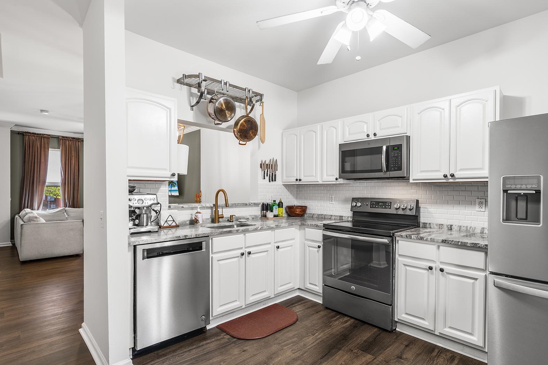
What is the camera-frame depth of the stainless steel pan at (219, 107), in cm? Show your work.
Edges: (219, 93), (219, 124)
Actual size across the view ≈ 32.3 cm
Apparent size = 124 − 93 = 31 px
Focal length ≈ 260 px
Depth = focal length × actual size ÷ apparent size = 260 × 32.3 ÷ 31 = 270.9 cm
